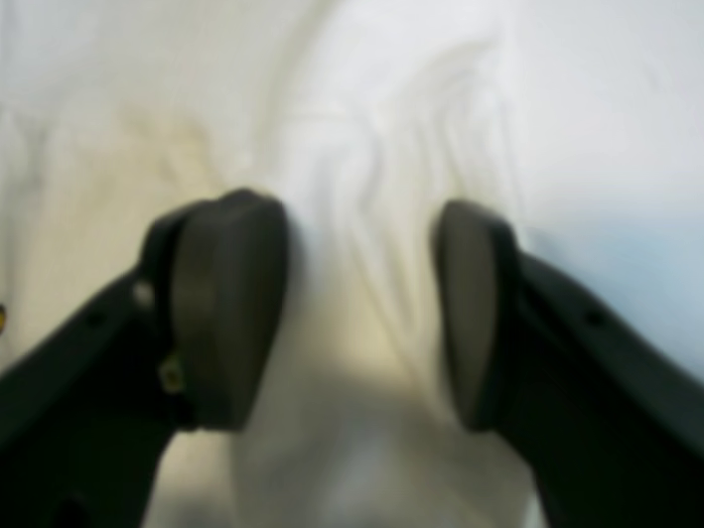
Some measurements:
Who's farther from the camera here, the spot at pixel x=651, y=362 or the spot at pixel x=573, y=52? Answer: spot at pixel x=573, y=52
Who's farther from the camera here, the spot at pixel x=412, y=331 or the spot at pixel x=21, y=433? Answer: spot at pixel x=412, y=331
Tell me how far into the scene the spot at pixel x=674, y=339 sits, measured from the camera. I need it in millimetres. Answer: 101
How far is the spot at pixel x=446, y=335 from me, looking through this camera? I need it in millimetres. Answer: 102
